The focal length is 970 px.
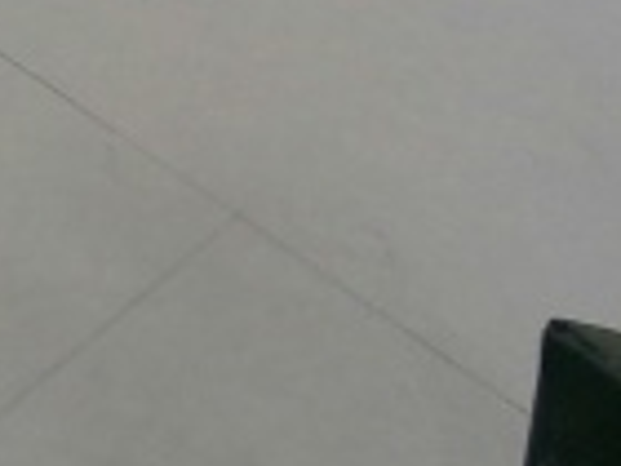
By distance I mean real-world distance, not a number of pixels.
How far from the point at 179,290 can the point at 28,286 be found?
24 millimetres

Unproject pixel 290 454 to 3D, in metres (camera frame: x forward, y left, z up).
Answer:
(0.137, 0.003, -0.031)

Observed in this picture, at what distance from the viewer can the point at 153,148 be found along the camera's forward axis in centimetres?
17.0

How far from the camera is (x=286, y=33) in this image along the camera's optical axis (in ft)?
0.651

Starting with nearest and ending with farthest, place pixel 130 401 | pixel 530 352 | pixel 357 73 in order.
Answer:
1. pixel 130 401
2. pixel 530 352
3. pixel 357 73

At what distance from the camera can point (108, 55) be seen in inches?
7.25

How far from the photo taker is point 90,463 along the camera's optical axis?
12.9cm

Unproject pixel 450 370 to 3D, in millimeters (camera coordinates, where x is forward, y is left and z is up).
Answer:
(152, -20, -21)

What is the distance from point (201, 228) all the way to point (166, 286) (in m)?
0.014

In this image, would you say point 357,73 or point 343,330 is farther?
point 357,73

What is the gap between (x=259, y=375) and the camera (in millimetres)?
144

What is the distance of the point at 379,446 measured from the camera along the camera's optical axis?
0.140 m

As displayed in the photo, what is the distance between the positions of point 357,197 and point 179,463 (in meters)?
0.061

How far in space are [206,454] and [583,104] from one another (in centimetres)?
10.8

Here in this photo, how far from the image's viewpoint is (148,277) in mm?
152

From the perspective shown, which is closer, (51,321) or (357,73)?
(51,321)

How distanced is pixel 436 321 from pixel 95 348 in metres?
0.054

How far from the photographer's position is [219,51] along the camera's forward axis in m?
0.191

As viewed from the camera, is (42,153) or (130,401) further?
(42,153)

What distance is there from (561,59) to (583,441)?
12.9 cm

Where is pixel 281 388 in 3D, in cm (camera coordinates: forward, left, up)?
(14.3, 0.5, -2.3)

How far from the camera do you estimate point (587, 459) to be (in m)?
0.092

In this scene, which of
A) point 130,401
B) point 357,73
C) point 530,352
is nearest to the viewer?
point 130,401
